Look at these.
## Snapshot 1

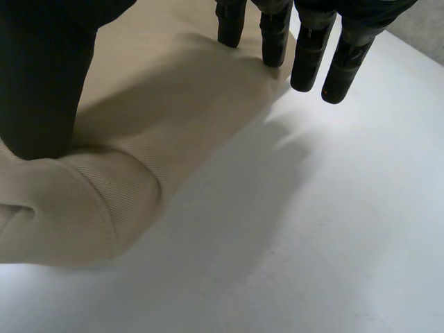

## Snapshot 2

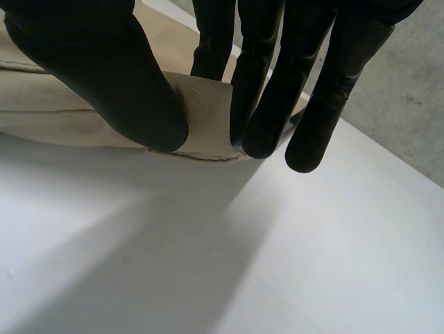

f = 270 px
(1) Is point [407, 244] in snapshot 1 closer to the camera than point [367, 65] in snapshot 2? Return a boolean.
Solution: True
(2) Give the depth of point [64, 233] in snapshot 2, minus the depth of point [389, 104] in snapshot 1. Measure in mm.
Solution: -161
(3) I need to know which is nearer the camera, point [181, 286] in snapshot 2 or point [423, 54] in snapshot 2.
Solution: point [181, 286] in snapshot 2
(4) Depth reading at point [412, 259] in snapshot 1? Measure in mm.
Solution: 234
